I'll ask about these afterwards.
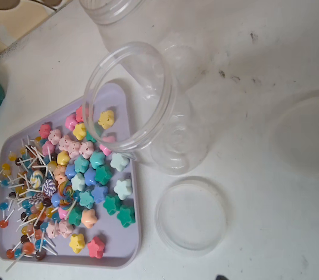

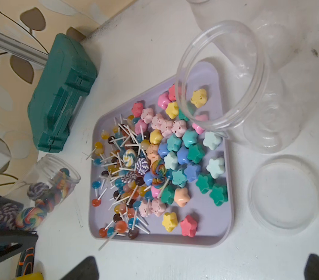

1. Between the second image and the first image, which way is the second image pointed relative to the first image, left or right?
Left
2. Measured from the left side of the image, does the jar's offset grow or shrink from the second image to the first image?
Shrink
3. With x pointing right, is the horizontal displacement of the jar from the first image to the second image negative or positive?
Positive
